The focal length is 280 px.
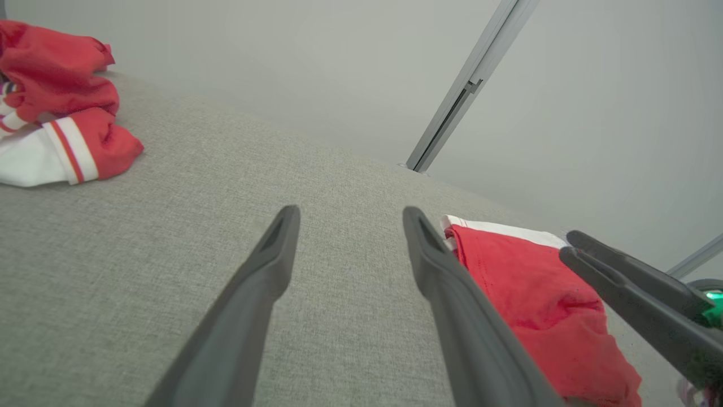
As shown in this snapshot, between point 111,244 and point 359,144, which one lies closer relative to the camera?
point 111,244

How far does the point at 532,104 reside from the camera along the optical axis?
2.181 ft

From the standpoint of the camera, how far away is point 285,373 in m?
0.148

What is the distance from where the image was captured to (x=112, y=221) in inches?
6.81

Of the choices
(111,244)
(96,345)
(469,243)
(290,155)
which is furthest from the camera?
(290,155)

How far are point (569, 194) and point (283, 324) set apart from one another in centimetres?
91.5

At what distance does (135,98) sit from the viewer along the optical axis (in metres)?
0.295

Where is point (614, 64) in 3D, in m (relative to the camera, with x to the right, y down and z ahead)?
(0.569, -0.292, 0.609)

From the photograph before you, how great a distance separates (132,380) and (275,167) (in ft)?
0.656

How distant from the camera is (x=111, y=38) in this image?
0.571 meters

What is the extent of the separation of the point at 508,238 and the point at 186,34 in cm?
70.4

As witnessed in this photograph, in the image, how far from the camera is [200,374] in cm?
5.2

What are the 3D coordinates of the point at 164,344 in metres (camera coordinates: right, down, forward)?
(-0.101, 0.077, 0.137)

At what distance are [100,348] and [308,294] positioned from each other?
0.108 meters

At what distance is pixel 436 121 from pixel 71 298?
2.256 ft

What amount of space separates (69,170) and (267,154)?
15.8 cm

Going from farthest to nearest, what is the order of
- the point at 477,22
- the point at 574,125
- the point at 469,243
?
1. the point at 574,125
2. the point at 477,22
3. the point at 469,243

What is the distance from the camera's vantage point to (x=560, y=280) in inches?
8.90

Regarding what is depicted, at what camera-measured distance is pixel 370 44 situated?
58.7cm

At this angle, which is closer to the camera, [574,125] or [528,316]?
[528,316]

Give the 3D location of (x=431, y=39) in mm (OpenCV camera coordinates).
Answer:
(145, -324, 584)

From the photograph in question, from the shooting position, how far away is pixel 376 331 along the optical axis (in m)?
0.185

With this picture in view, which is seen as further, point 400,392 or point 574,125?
point 574,125
